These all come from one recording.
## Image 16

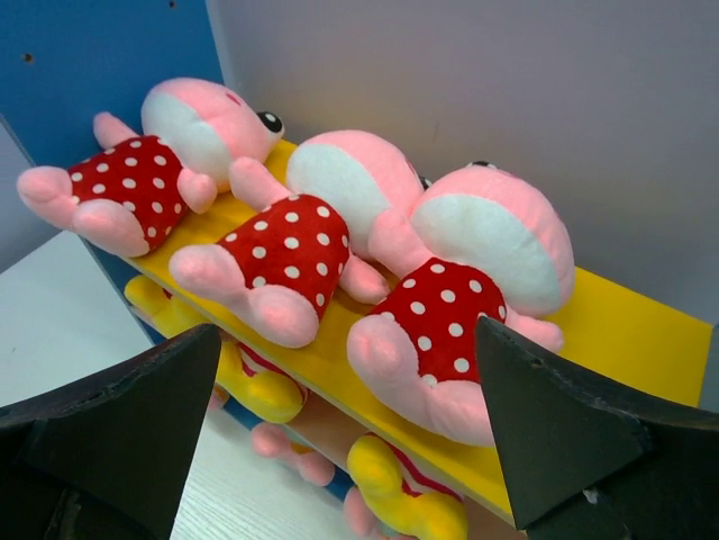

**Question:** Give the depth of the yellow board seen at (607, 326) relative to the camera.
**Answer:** About 12.4 inches.

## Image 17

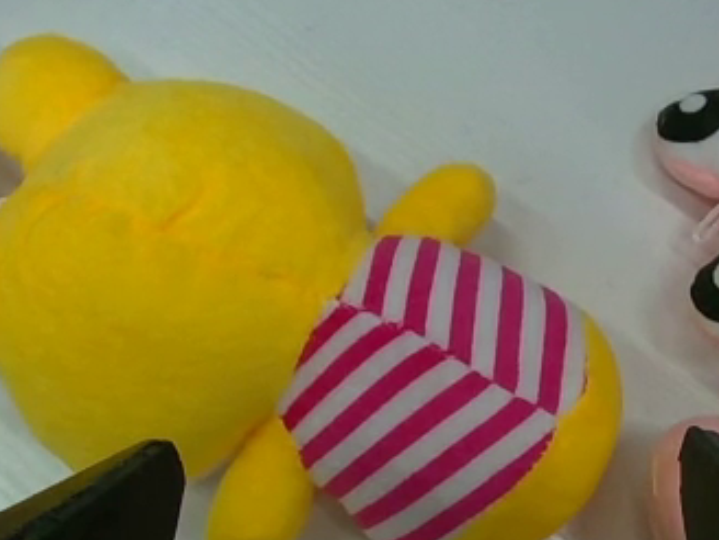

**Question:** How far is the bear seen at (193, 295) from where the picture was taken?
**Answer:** Roughly 8.3 inches from the viewpoint.

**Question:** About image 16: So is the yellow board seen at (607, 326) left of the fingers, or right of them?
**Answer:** Confirmed: right.

